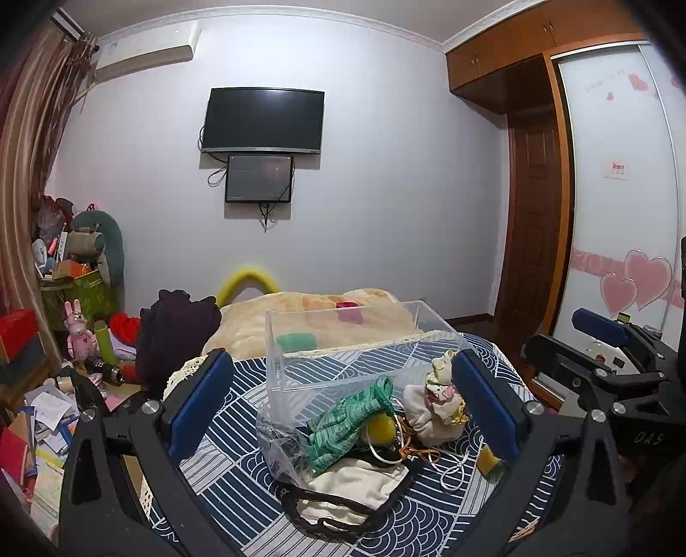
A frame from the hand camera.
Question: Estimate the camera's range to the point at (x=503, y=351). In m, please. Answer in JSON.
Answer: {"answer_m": 1.78}

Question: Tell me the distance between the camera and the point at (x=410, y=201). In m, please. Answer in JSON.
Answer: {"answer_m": 1.80}

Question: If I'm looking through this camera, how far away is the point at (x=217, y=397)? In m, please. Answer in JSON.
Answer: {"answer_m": 0.09}

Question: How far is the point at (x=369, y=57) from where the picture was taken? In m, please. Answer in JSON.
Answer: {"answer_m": 1.43}

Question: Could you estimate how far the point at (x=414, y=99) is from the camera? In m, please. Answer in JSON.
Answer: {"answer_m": 1.61}

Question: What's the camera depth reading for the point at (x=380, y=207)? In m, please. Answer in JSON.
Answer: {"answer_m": 1.74}

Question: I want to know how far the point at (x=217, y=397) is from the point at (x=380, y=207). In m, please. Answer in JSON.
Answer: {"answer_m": 1.76}

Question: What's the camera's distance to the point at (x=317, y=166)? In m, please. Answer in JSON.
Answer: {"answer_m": 1.55}

